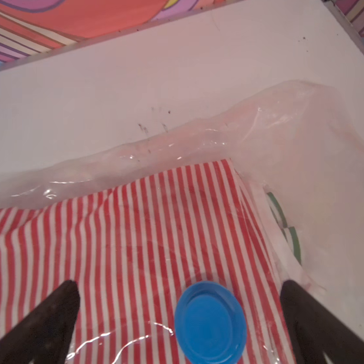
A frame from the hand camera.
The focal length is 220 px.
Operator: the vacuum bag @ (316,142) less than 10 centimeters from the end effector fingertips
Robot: No
